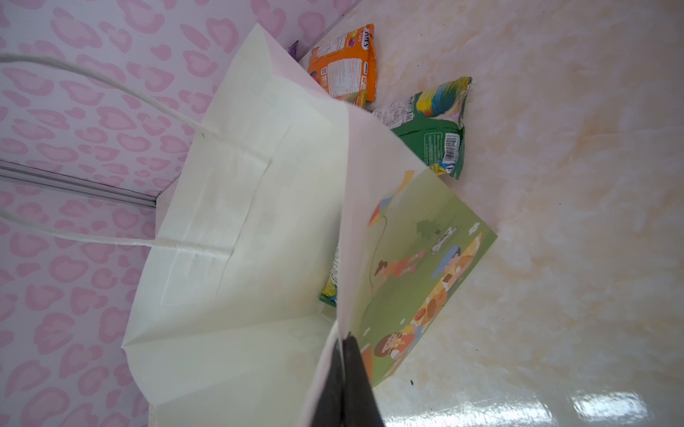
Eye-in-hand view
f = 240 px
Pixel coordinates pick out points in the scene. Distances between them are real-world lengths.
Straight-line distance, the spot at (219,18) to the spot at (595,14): 57.4 centimetres.
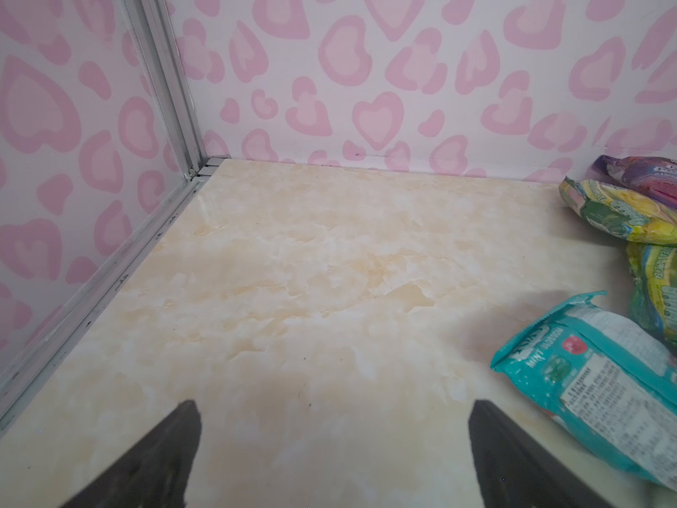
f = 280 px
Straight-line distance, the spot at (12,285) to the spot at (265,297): 22.3 centimetres.
